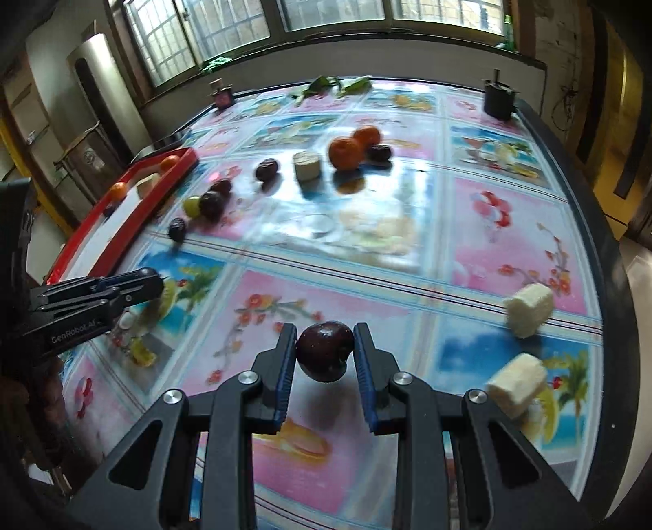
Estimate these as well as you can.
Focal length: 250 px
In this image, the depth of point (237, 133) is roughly 0.373 m.
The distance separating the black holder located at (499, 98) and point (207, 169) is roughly 0.473 m.
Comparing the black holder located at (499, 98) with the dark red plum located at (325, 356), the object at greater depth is the black holder.
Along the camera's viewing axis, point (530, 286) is 0.110 m out.
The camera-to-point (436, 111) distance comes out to 0.308 m.
